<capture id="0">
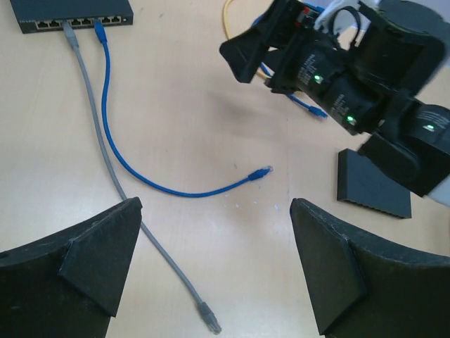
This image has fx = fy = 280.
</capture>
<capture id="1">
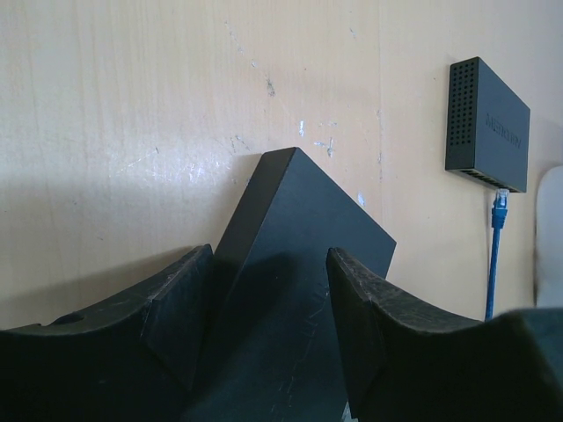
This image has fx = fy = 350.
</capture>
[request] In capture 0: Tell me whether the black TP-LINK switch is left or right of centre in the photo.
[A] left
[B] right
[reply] A
